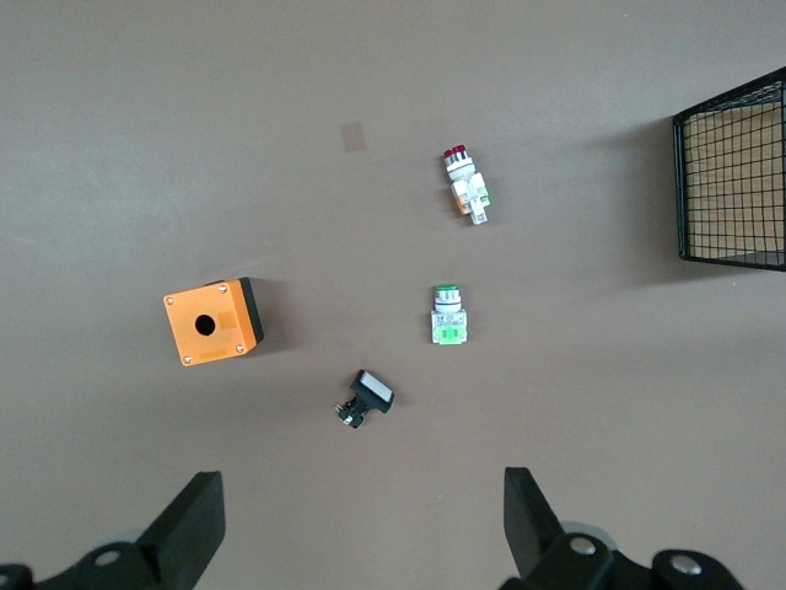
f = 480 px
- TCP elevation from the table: 38.5 centimetres.
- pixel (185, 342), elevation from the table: 6.2 centimetres.
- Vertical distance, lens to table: 53.7 centimetres.
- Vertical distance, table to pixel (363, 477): 0.0 centimetres.
